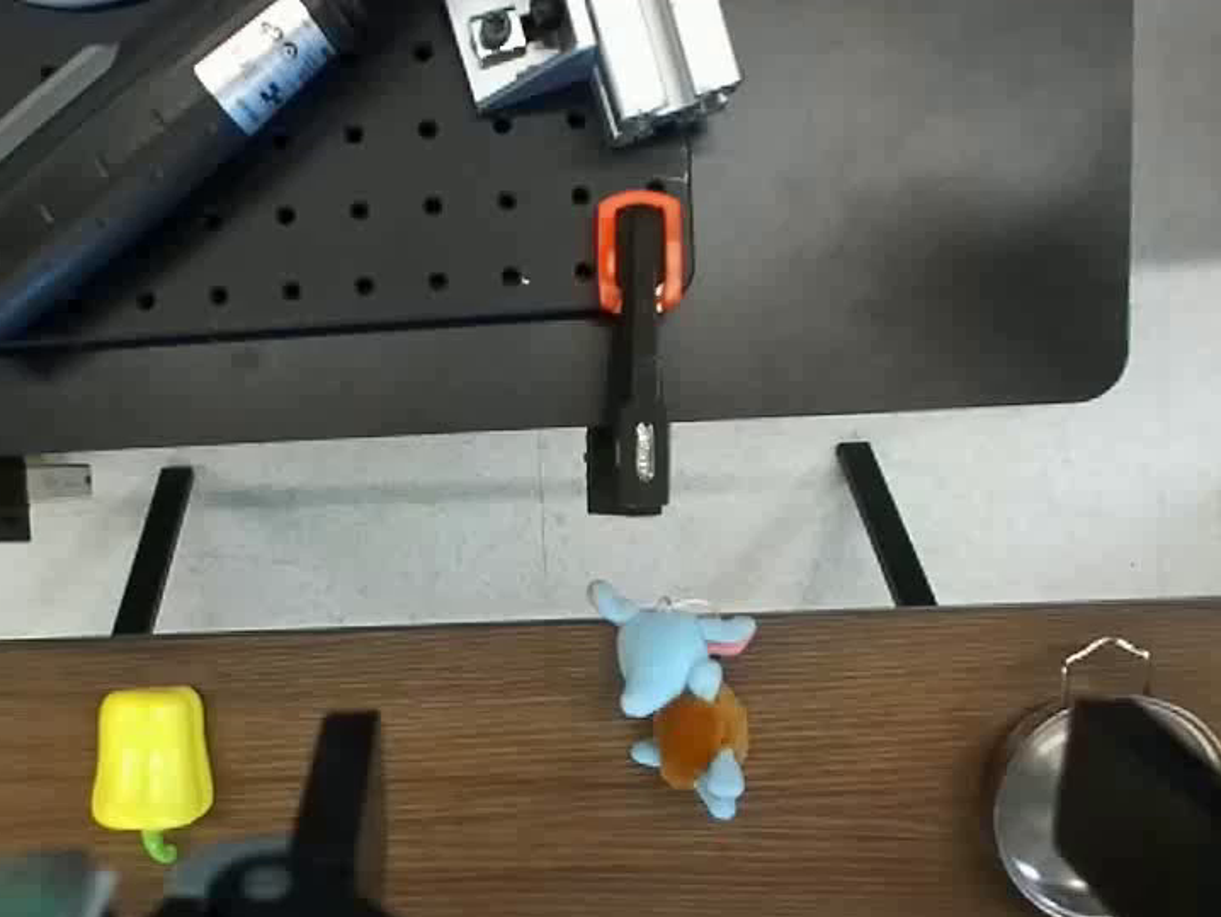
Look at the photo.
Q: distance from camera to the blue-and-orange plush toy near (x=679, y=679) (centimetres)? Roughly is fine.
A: approx. 52 centimetres
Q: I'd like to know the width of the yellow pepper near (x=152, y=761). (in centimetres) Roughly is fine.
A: approx. 5 centimetres
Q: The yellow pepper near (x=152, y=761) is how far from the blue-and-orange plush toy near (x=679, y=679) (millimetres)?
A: approx. 222 millimetres
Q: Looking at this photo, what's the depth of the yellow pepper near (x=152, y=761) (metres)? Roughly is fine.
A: approx. 0.52 metres
